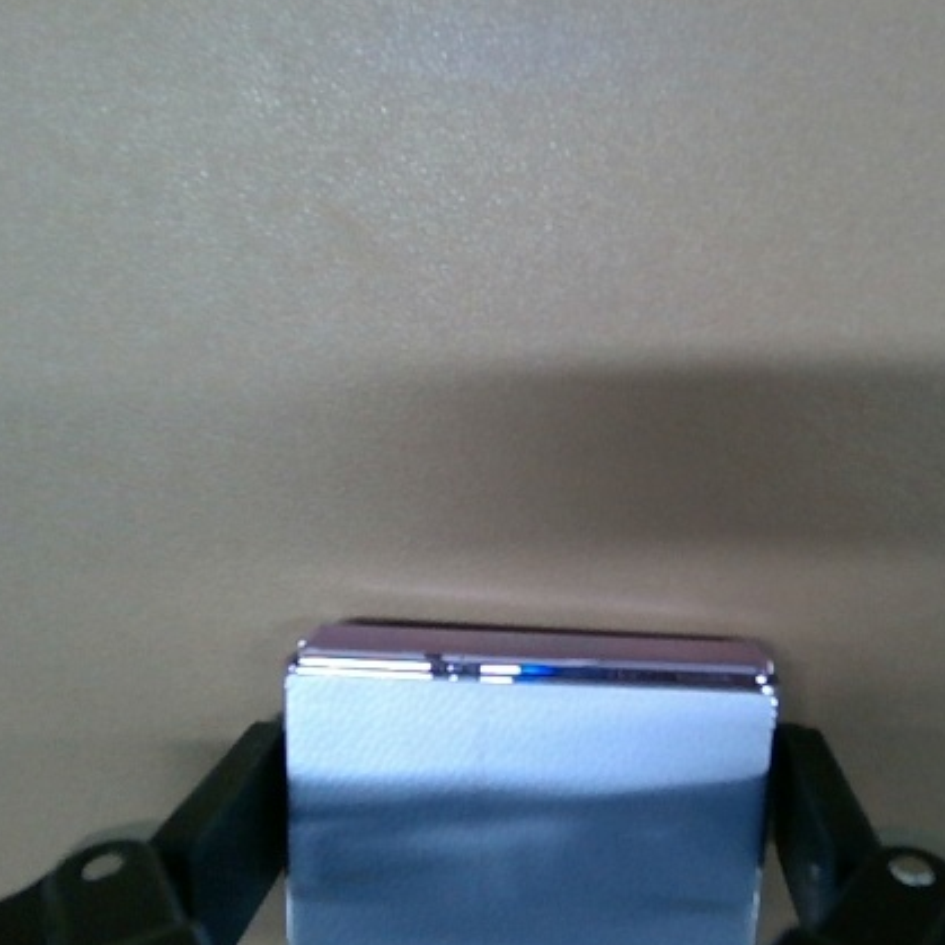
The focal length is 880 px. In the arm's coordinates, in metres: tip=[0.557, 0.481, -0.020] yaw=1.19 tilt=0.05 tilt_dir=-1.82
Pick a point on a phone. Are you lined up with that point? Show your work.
Phone: pixel (519, 799)
Spot straight below the gripper: (545, 754)
Error right in the image ≈ 0.000 m
Error up in the image ≈ 0.010 m (measured parallel to the ground, though from here the point appears below the landing spot)
Image right, in the arm's axes = (cos(yaw), sin(yaw)) = (cos(1.19), sin(1.19)) = (0.372, 0.928)
Image up, in the arm's axes = (-sin(yaw), cos(yaw)) = (-0.928, 0.372)
Move = error right × image right + error up × image up = 0.000 × (0.372, 0.928) + 0.010 × (-0.928, 0.372) = (-0.009, 0.004) m
New position = tip + move = (0.557, 0.481) + (-0.009, 0.004) = (0.548, 0.485) m
Distance to move = √((-0.009)² + 0.004²) = 0.010 m
Lined up (within 0.02 m)? 0.010 < 0.02, so yes
